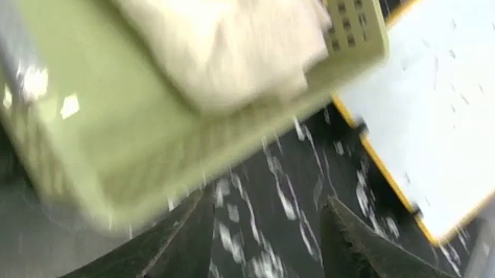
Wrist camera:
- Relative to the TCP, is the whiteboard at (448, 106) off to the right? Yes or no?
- Yes.
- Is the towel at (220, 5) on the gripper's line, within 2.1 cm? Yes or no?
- No.
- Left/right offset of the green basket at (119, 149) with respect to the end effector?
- Left: 9.1 cm.
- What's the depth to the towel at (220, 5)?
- 27.8 cm.
